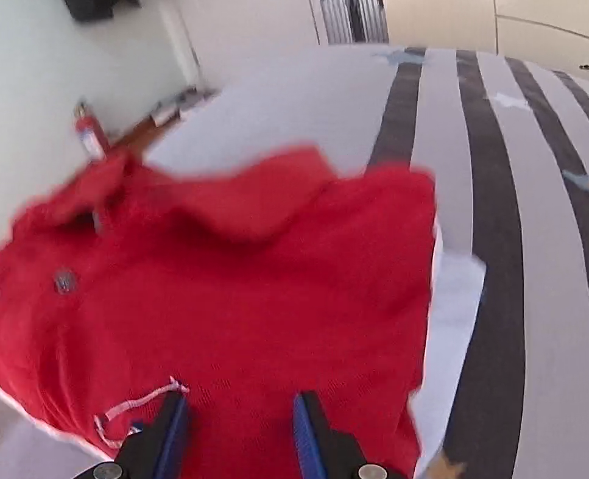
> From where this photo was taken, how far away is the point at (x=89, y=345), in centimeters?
13.5 centimeters.
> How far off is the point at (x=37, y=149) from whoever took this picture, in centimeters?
133.8 centimeters from the camera.
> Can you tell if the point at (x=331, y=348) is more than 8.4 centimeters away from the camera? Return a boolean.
true
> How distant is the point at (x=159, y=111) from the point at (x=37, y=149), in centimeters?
About 77.6 centimeters.
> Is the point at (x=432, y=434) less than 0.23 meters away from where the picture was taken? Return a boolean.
true
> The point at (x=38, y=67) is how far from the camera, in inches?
Estimated at 48.9 inches.
